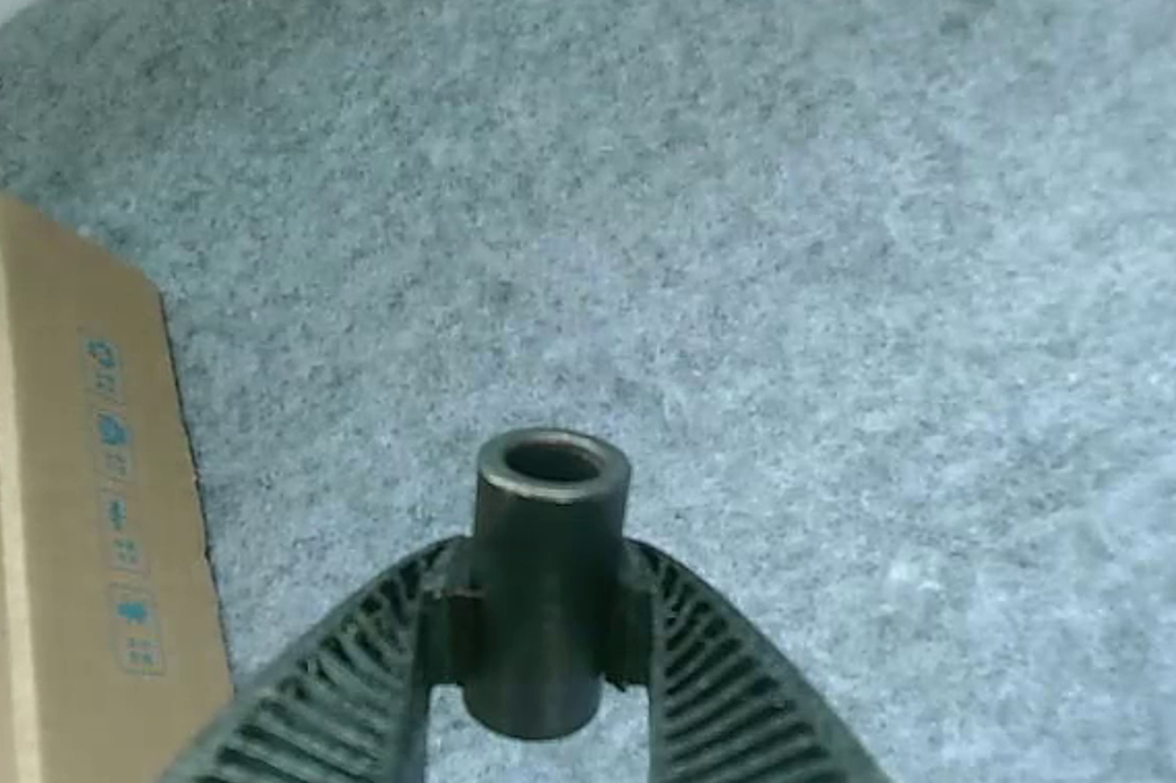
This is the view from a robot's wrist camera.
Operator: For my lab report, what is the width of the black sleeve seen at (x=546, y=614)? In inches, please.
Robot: 0.9in
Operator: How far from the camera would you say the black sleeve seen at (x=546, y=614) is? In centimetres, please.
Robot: 11.1cm
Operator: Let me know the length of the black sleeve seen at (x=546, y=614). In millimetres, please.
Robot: 39mm
